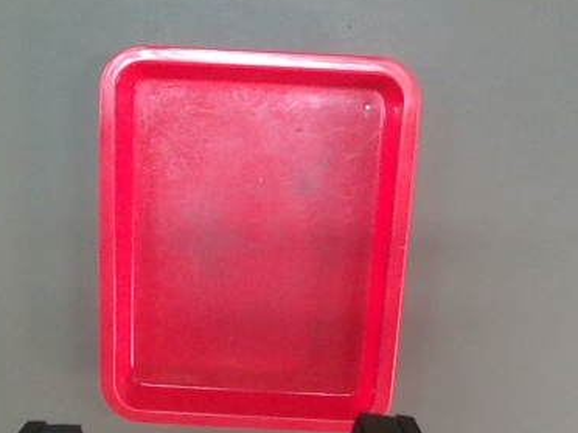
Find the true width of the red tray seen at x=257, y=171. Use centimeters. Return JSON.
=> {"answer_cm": 26.2}
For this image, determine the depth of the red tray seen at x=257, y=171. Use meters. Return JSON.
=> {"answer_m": 0.534}
